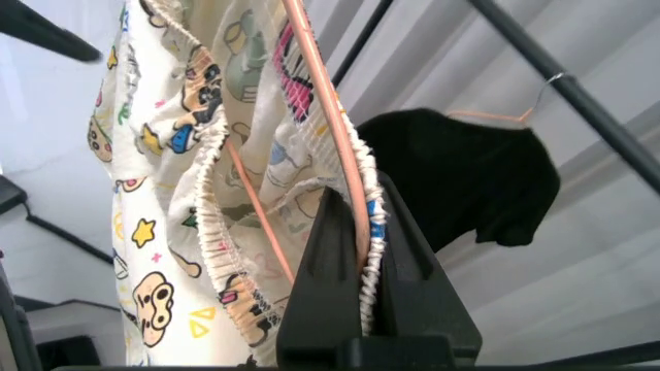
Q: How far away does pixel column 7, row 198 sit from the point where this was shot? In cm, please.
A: about 96.3 cm
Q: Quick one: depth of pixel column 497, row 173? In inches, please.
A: about 23.1 in
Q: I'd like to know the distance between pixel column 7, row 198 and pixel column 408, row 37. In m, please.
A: about 1.338 m
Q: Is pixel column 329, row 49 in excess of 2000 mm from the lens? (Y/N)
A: N
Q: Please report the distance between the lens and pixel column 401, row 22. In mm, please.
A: about 1108 mm
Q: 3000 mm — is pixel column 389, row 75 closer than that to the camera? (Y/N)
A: Y
